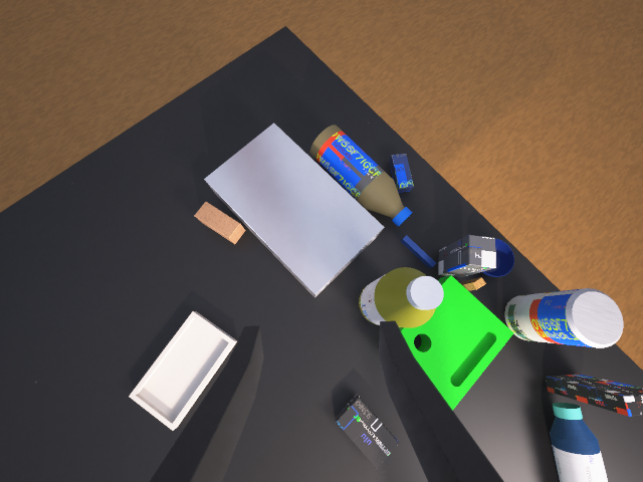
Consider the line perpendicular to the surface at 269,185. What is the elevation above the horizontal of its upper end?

90 deg.

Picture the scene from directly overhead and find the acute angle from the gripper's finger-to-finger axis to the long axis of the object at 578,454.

89 deg.

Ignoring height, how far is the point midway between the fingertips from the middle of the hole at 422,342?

147mm.

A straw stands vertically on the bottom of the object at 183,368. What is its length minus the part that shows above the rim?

8mm.

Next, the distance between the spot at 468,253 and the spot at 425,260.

85mm.

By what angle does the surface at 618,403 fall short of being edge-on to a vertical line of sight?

0 deg.

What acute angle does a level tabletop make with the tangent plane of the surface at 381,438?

0 deg.

